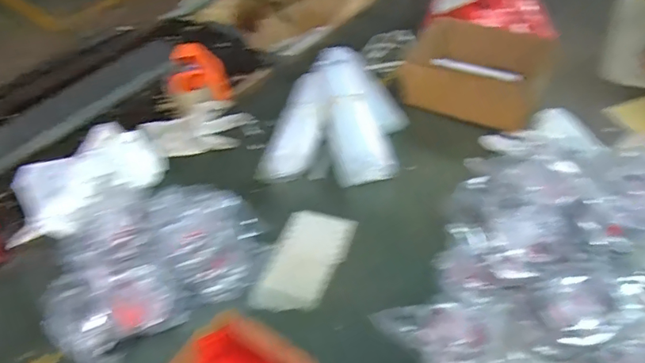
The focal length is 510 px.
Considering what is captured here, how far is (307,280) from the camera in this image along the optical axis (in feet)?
2.15

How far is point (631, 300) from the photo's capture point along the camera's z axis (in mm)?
515

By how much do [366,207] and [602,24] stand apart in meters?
0.70

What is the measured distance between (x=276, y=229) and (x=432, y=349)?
0.28 meters

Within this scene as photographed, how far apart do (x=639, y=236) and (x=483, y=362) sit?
213 millimetres

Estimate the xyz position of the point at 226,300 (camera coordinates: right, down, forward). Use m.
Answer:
(-0.123, 0.153, 0.650)

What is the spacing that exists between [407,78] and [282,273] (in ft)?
1.30

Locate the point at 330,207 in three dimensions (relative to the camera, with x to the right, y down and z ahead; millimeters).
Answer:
(11, 38, 739)

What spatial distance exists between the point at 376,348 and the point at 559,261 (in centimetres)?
23.2

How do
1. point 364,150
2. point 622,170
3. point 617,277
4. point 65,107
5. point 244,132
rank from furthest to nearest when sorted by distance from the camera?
point 65,107, point 244,132, point 364,150, point 622,170, point 617,277

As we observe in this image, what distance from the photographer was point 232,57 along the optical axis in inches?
40.01

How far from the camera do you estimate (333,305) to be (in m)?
0.64

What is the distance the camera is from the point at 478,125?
809mm

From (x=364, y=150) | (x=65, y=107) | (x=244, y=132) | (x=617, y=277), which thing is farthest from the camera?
(x=65, y=107)

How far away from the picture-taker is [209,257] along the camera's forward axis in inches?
25.44

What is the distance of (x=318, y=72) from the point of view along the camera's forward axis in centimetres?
83.4

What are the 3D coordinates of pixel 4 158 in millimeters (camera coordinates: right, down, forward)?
(-582, -41, 927)

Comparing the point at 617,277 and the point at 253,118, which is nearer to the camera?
the point at 617,277

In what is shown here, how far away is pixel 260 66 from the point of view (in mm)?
1005

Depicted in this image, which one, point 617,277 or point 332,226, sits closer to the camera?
point 617,277

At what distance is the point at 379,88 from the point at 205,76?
1.069 ft

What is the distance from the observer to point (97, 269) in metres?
0.60

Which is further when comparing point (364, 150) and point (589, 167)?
point (364, 150)
